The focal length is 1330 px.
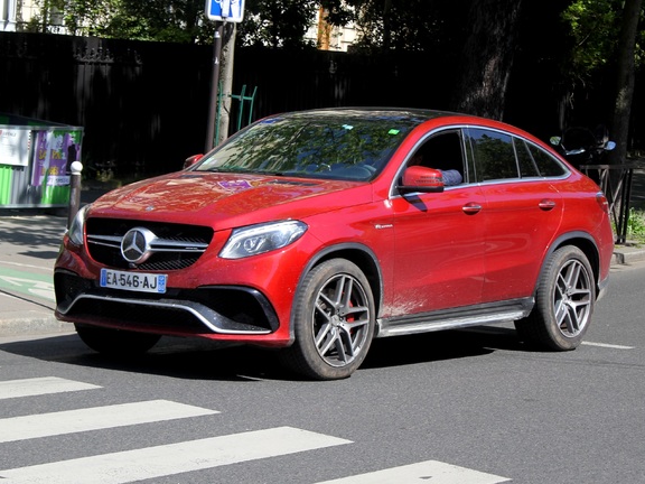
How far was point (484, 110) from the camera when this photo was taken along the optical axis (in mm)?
17129

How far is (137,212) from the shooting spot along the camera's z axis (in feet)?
27.0

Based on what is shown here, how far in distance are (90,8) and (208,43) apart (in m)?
4.97

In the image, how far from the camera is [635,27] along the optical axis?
19146 mm

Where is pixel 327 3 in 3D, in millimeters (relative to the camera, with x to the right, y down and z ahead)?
(112, -5310, 29640)

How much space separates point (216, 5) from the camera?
12.6 metres

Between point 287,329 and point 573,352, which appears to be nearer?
point 287,329

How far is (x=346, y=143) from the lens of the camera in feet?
30.4

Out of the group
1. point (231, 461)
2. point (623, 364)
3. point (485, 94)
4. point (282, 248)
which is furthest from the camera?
point (485, 94)

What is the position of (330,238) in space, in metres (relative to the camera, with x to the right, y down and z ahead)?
(0.05, -0.02, 8.20)

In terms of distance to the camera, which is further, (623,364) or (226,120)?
(226,120)

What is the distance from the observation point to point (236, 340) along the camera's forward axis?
794cm

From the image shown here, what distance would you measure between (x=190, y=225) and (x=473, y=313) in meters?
2.44

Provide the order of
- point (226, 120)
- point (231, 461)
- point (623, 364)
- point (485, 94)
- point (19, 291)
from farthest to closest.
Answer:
point (485, 94) → point (226, 120) → point (19, 291) → point (623, 364) → point (231, 461)

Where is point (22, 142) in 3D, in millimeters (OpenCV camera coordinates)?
(-3844, -1272, 17070)

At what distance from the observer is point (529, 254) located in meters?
9.80

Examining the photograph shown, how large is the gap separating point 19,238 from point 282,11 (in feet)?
52.0

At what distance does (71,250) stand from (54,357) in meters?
0.86

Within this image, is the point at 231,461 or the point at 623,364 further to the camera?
the point at 623,364

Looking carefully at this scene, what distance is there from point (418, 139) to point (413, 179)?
0.54 metres

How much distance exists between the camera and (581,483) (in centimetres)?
611

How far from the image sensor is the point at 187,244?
26.3 feet

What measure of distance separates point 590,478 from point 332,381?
2.51 m
